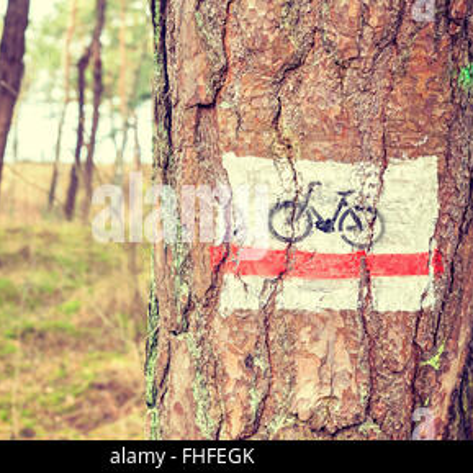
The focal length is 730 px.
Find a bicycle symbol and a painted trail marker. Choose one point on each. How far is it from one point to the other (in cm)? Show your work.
Bicycle symbol: at (339, 221), depth ≈ 64.6 cm
Painted trail marker: at (331, 234), depth ≈ 64.6 cm
Gap across the image ≈ 1.4 cm
Depth gap = 64.6 − 64.6 = 0.0 cm
Straight-line distance = √(gap across the image² + depth gap²) = √(1.4² + 0.0²) = 1.4 cm
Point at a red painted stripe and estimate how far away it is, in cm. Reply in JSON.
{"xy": [323, 264], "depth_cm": 65.0}
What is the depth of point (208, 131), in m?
0.671
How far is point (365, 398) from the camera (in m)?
0.651
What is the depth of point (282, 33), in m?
0.633
